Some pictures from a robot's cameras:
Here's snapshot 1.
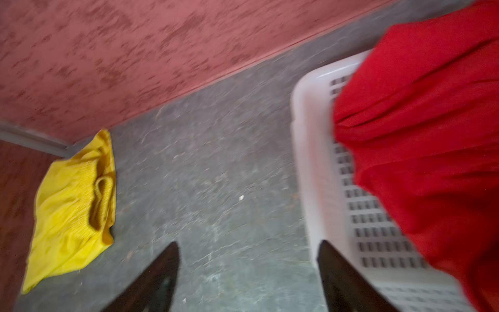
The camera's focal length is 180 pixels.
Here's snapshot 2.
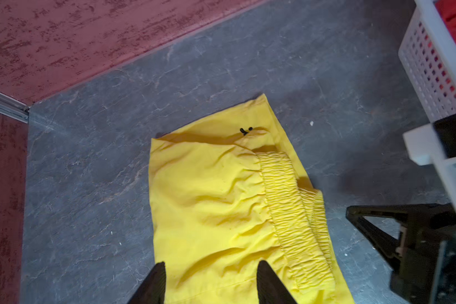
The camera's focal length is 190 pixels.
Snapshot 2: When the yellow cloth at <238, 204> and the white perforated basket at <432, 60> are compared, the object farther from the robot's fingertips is the white perforated basket.
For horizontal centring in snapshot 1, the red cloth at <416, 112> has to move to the left.
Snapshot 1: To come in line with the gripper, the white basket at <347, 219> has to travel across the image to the left.
